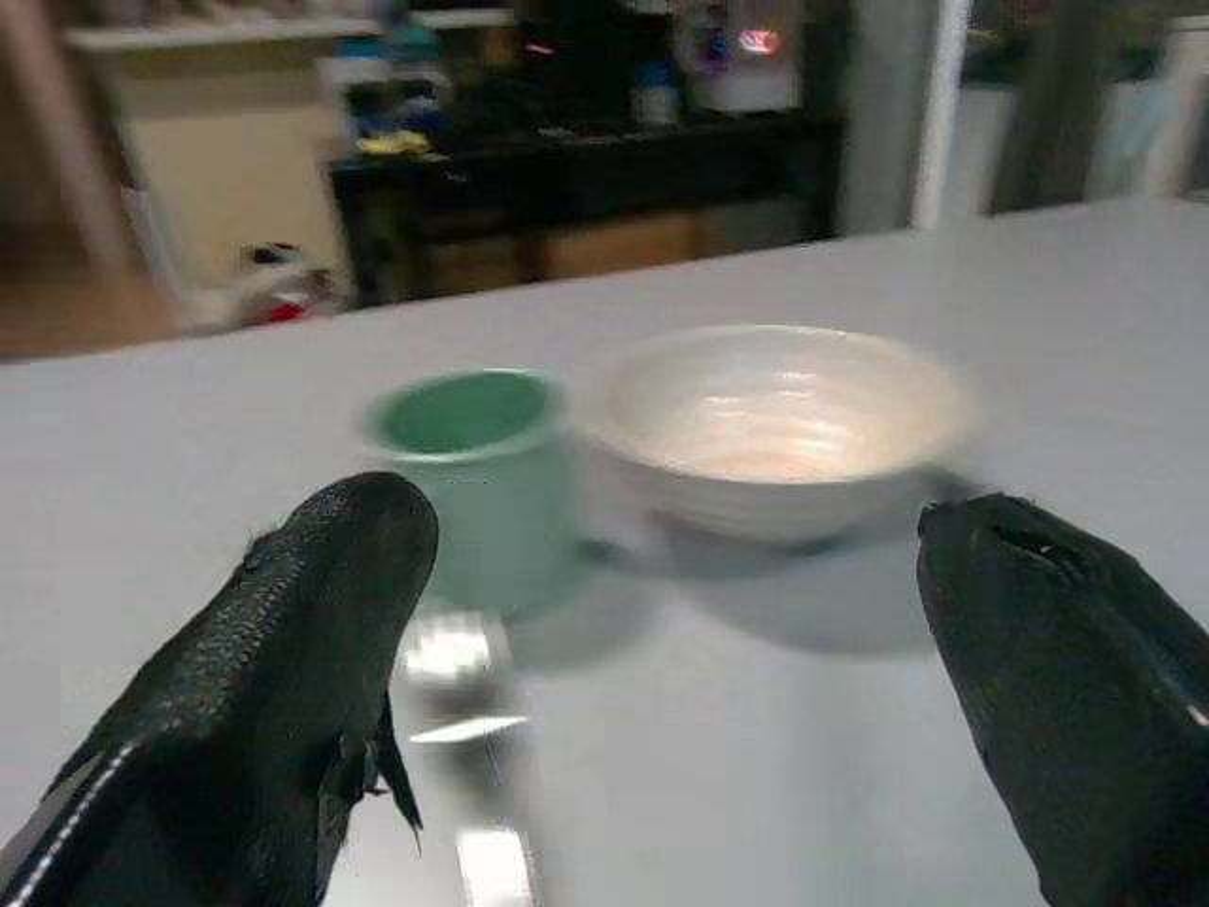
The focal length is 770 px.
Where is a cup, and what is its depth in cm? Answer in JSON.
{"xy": [501, 462], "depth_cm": 28.0}
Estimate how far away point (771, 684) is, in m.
0.285
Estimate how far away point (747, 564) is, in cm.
34.5
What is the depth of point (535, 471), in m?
0.289
